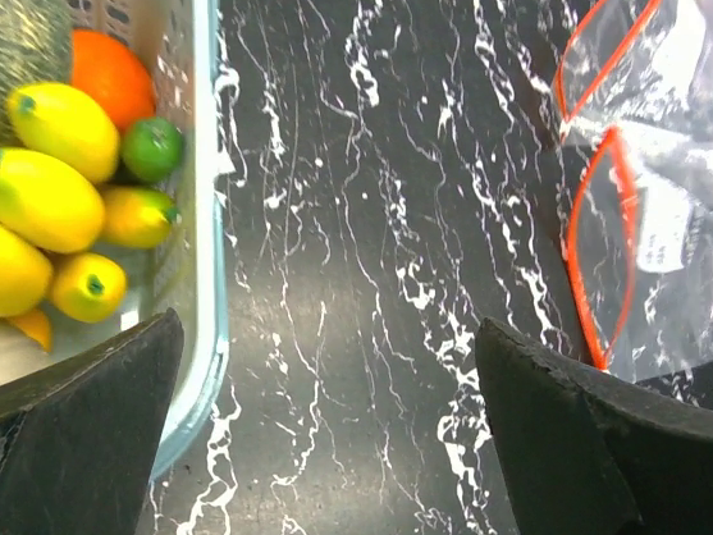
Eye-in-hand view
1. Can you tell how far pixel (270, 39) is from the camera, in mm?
approximately 431 millimeters
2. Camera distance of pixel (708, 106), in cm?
approximately 55.0 centimeters
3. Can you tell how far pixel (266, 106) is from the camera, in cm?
approximately 41.6 centimeters
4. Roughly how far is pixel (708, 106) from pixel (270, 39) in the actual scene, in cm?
approximately 46.9 centimeters
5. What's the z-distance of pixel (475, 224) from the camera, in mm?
approximately 480 millimeters
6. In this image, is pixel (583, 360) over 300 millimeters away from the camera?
yes
